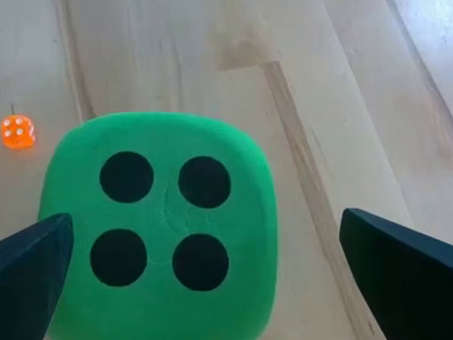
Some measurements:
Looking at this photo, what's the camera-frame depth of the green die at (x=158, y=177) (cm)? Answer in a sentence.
Looking through the camera, the green die at (x=158, y=177) is about 12.1 cm away.
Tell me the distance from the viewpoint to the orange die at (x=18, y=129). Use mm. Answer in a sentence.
Relative to the camera, the orange die at (x=18, y=129) sits at a depth of 191 mm.
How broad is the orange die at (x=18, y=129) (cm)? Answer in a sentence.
The width across the orange die at (x=18, y=129) works out to 1.6 cm.
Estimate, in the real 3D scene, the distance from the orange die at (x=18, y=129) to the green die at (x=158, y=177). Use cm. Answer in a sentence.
The orange die at (x=18, y=129) and the green die at (x=158, y=177) sit about 10.6 cm from each other.
